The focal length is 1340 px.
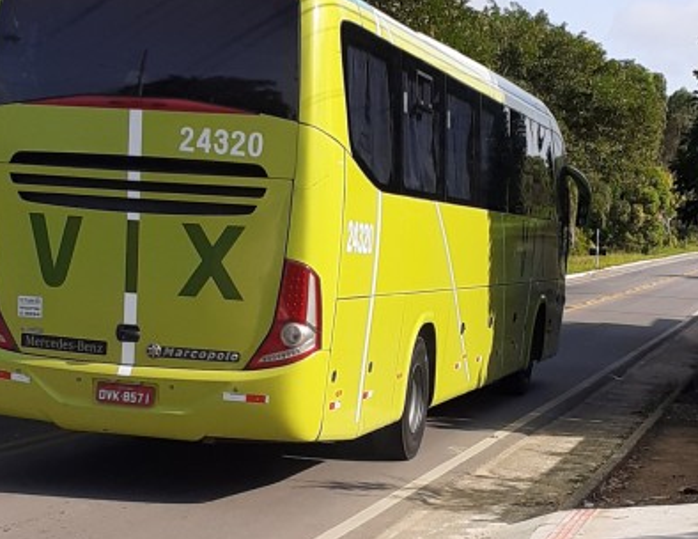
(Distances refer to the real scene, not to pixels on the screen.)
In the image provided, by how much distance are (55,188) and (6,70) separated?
0.97m

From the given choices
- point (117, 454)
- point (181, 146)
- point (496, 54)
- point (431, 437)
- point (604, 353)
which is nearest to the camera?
point (181, 146)

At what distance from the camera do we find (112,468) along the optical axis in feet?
34.0

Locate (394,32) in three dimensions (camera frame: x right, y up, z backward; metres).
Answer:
(0.36, 1.90, -10.74)

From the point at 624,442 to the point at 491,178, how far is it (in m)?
3.07

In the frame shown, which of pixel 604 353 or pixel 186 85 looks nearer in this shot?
pixel 186 85

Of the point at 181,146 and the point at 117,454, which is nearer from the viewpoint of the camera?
the point at 181,146

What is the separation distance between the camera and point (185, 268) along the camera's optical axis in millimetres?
8994

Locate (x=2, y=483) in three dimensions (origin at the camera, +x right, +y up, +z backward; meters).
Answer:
(-2.49, -1.54, -9.55)

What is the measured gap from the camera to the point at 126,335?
904 centimetres

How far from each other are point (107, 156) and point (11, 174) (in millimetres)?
735

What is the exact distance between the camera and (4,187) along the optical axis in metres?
9.22

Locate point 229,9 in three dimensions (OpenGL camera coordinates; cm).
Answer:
(-83, 181, -923)

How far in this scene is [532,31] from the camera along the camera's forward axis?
61.8 meters

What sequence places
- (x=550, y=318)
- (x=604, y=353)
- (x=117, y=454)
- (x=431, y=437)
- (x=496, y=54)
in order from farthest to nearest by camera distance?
(x=496, y=54)
(x=604, y=353)
(x=550, y=318)
(x=431, y=437)
(x=117, y=454)

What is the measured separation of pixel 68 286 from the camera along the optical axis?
9.11m

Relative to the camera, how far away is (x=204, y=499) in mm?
9498

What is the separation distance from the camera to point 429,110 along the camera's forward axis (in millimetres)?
11697

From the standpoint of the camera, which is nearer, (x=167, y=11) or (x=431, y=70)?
(x=167, y=11)

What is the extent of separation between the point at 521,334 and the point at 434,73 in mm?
5732

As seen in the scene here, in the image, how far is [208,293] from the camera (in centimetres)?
896

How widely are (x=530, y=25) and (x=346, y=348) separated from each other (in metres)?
54.8

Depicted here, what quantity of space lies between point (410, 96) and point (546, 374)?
10.3 meters
